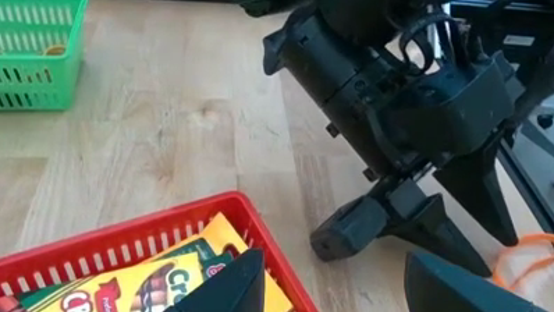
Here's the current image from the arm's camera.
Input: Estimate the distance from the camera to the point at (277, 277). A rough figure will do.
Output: About 225 mm from the camera.
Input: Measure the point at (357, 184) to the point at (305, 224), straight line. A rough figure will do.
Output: 61 mm or so.
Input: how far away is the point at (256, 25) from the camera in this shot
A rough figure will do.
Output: I'd estimate 532 mm.
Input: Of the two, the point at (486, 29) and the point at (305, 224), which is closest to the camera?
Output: That would be the point at (305, 224).
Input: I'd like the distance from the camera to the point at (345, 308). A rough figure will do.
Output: 269 mm or so.
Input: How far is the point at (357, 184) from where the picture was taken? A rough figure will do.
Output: Around 352 mm.
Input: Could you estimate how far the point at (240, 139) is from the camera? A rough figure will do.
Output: Maybe 380 mm.
